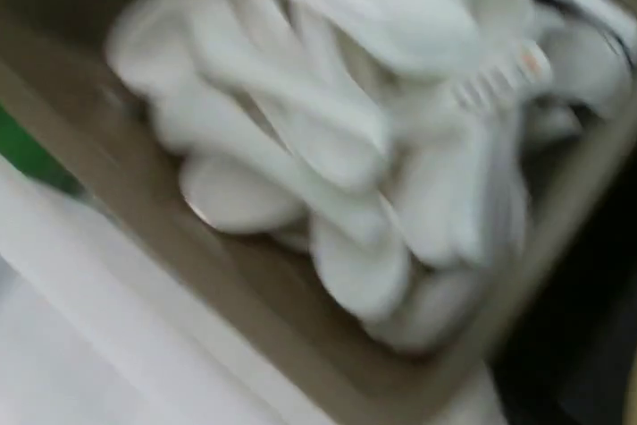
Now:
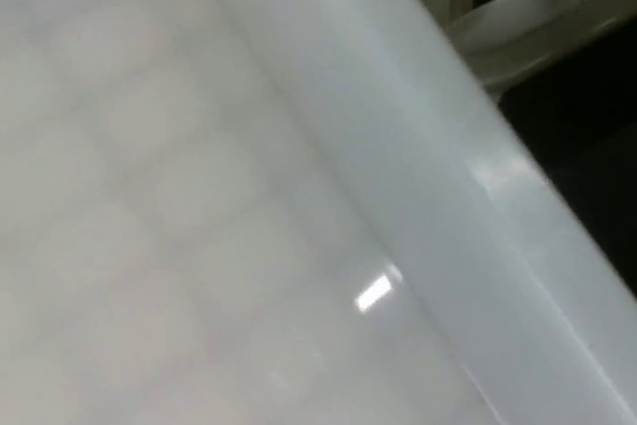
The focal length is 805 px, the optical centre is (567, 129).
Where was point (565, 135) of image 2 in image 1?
[555, 340]
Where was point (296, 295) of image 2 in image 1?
out of view
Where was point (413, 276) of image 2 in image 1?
out of view
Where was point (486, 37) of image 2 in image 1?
[414, 346]
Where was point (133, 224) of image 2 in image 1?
out of view
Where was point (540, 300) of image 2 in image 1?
out of view
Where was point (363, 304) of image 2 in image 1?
out of view
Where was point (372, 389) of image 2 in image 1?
out of view
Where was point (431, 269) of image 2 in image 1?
out of view
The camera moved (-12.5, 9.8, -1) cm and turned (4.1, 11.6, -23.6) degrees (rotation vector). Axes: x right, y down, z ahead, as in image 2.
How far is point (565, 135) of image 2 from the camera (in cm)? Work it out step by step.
In image 1: (555, 340)
Lens distortion: small
With the camera's turn undone = (555, 340) rotated by (-4.1, -11.6, 23.6) degrees = (290, 352)
Shift in x = 290 - 565 = -275 px
Pixels from centre = 290 - 567 = -277 px
Depth = (focal length * move right - pixels from centre * move ahead) / shift = (805 * (-12.5) - (-277) * (-1)) / (-275) = (-10062.5 - 277) / (-275) = -10339.5 / (-275) = 37.6 cm
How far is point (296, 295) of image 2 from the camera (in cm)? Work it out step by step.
In image 1: out of view, so can't triangulate
Depth by eye: about 33.3 cm
